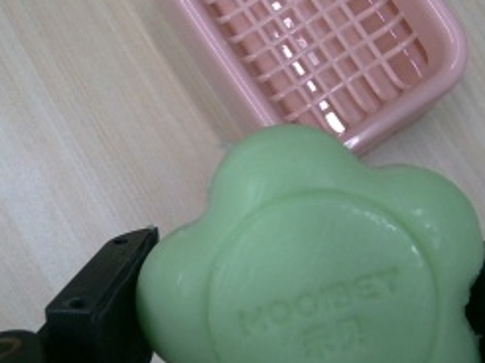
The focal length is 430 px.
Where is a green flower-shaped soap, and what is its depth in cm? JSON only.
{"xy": [304, 289], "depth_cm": 6.6}
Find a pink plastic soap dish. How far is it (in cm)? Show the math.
Location: (336, 60)
Edges: (207, 71), (462, 71)
Span in pixels = 462 - 207 = 255 px
Real span: about 9.6 cm
Depth = focal length * real span / span in pixels = 430 * 9.6 / 255 = 16.2 cm
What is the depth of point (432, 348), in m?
0.069
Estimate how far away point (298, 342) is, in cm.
6.7
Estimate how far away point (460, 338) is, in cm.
7.5
